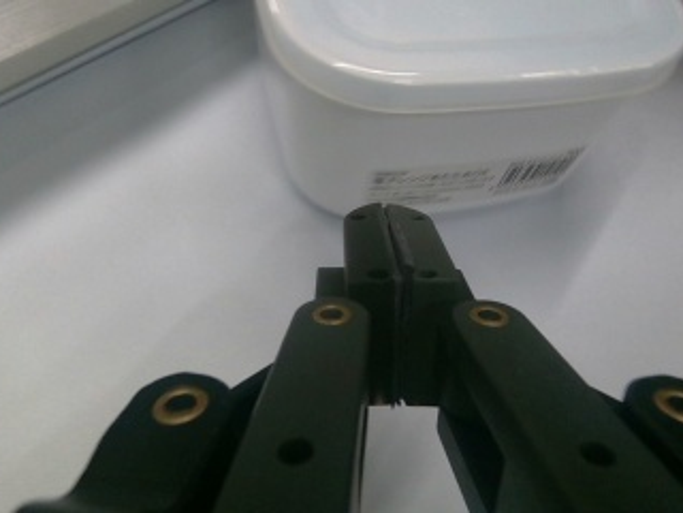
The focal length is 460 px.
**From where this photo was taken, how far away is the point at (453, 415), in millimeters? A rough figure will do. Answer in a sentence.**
The camera sees the point at (453, 415) at a depth of 79 millimeters.

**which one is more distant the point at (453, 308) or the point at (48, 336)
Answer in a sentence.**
Looking at the point at (453, 308) and the point at (48, 336), the one further back is the point at (48, 336).

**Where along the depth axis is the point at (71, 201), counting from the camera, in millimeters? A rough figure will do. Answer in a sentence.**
As far as I can tell, the point at (71, 201) is 151 millimeters from the camera.

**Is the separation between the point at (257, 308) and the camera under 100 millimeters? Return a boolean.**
False

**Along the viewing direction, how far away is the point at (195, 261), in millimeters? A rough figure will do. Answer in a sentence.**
Looking through the camera, the point at (195, 261) is about 145 millimeters away.

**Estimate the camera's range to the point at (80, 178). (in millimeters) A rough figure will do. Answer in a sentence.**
The image puts the point at (80, 178) at a depth of 156 millimeters.

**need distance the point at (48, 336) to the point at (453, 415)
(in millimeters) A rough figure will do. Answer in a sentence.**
Measured point to point, the point at (48, 336) and the point at (453, 415) are 113 millimeters apart.

